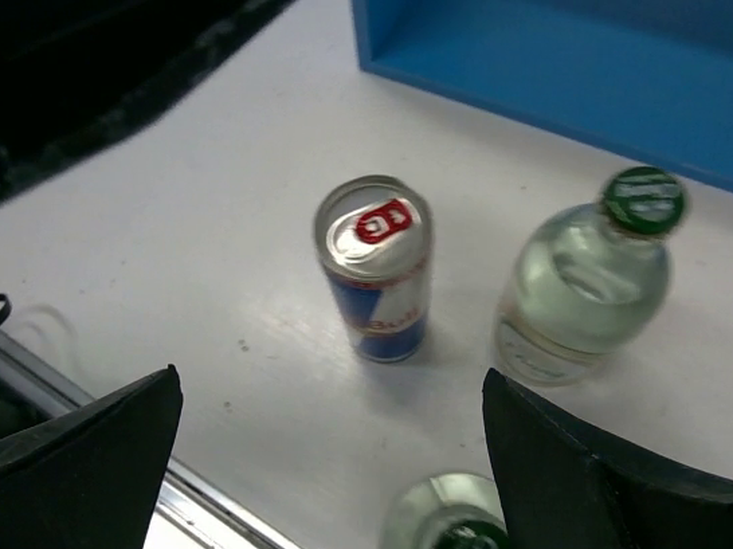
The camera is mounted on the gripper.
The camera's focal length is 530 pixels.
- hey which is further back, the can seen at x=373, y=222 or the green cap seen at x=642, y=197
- The can, by depth.
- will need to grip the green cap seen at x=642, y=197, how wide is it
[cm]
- 2.6 cm
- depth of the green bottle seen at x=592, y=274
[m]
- Its depth is about 0.203 m.
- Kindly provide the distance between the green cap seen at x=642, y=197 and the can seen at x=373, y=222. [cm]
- Best guess: 10.1 cm.
